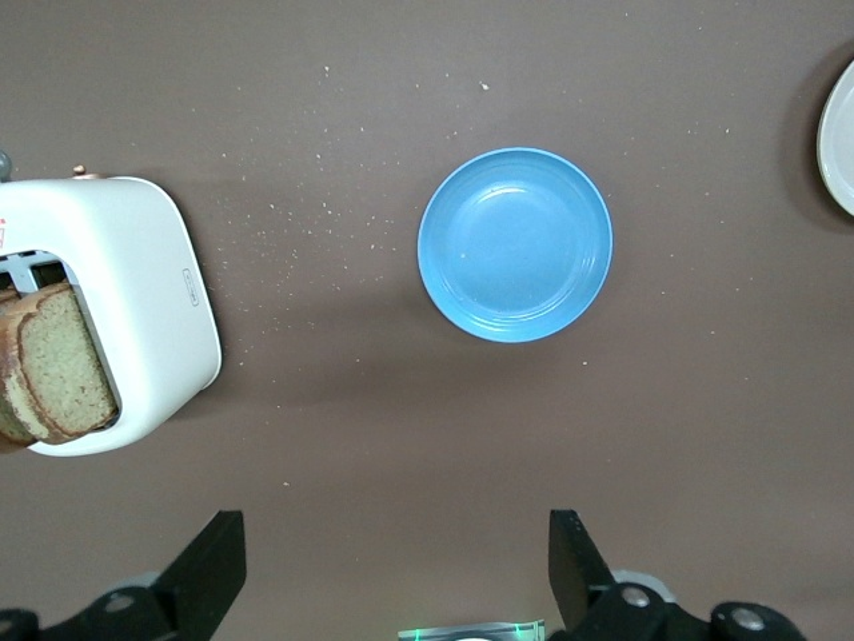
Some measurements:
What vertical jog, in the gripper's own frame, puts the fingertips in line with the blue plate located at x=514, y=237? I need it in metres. up by 0.121 metres
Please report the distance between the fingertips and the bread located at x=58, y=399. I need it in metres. around 0.318 metres
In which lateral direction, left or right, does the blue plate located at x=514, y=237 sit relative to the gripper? right
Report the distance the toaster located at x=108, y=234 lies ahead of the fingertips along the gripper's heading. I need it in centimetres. around 24.5 centimetres
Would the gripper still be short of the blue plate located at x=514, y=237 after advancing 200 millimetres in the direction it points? yes
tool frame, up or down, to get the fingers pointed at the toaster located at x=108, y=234 up
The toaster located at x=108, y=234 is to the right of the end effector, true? no
